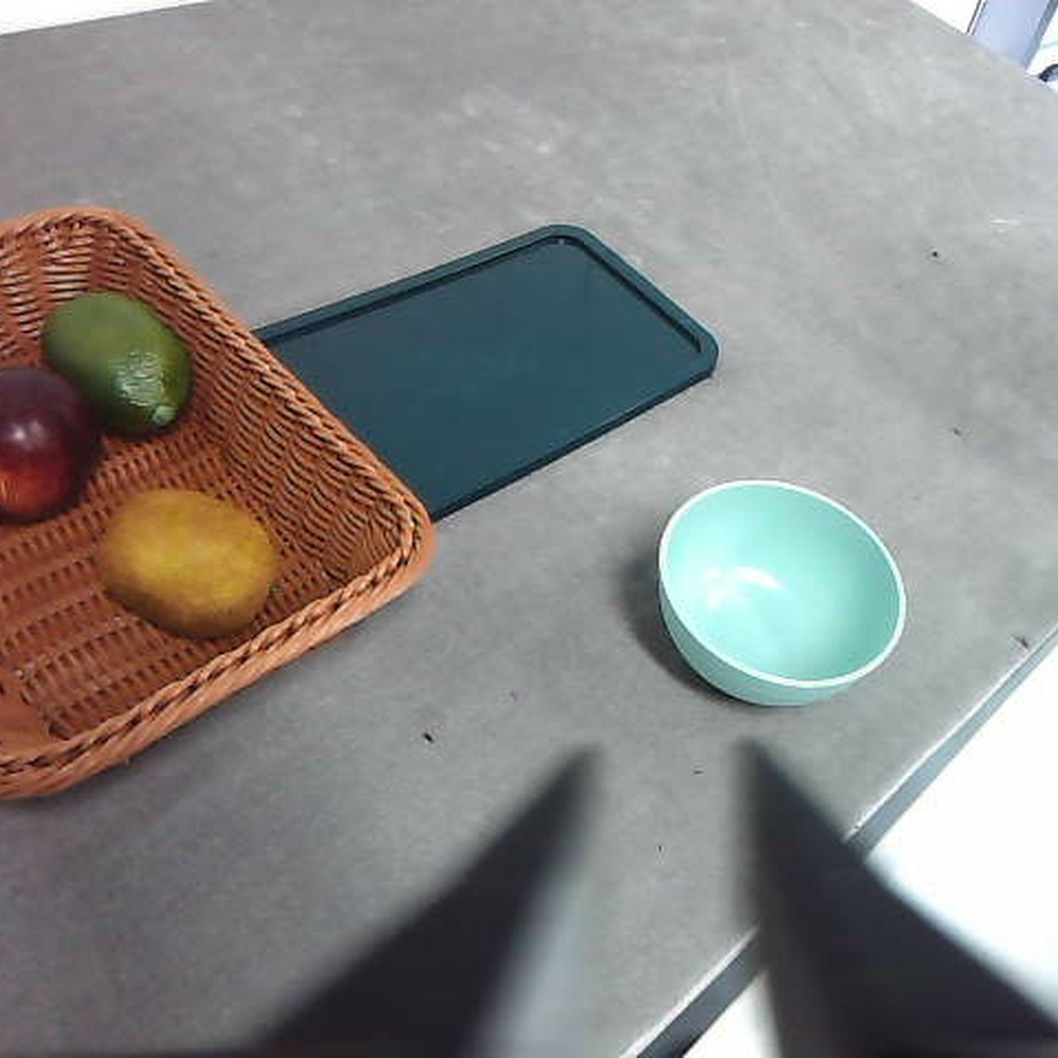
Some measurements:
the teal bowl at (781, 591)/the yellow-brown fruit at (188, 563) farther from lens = teal bowl
